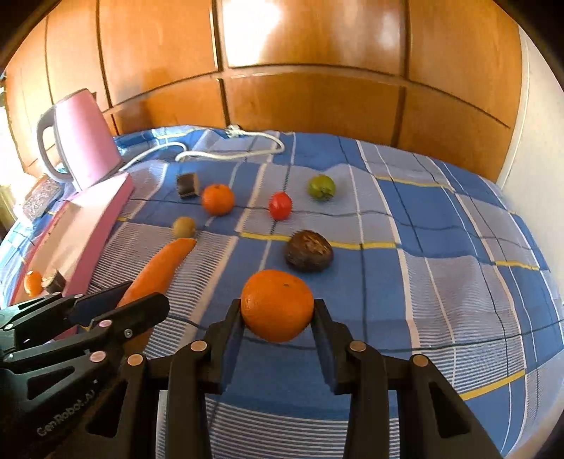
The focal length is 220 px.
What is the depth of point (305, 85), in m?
0.349
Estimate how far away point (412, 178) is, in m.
0.295
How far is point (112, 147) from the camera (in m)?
0.347
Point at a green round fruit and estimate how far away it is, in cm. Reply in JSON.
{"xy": [320, 185], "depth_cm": 24.4}
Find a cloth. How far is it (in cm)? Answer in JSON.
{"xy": [435, 270], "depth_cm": 17.7}
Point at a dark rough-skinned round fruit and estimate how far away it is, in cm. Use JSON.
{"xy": [308, 252], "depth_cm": 17.7}
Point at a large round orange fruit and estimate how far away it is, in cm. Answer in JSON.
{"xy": [277, 302], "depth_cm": 9.8}
